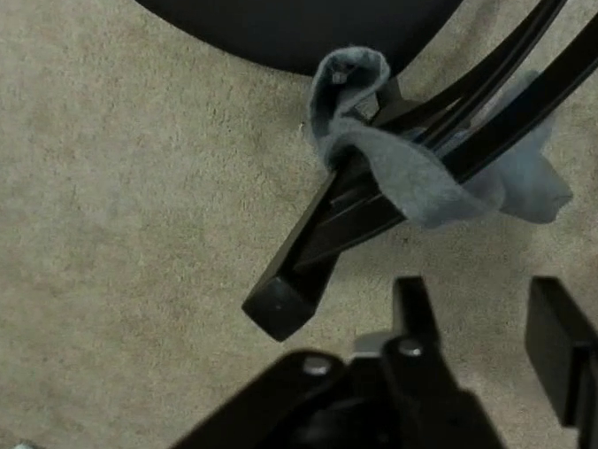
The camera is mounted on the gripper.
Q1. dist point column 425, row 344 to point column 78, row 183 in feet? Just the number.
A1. 4.5

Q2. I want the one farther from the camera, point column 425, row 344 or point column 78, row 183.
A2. point column 78, row 183

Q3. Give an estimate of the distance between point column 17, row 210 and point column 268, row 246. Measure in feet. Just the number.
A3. 1.9

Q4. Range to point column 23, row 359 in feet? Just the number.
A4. 5.2

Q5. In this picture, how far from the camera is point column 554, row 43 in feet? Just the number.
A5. 3.3

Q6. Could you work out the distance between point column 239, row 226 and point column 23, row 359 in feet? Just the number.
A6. 2.2

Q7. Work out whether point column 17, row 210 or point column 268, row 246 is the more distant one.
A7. point column 17, row 210

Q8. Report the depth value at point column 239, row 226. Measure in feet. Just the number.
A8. 4.3

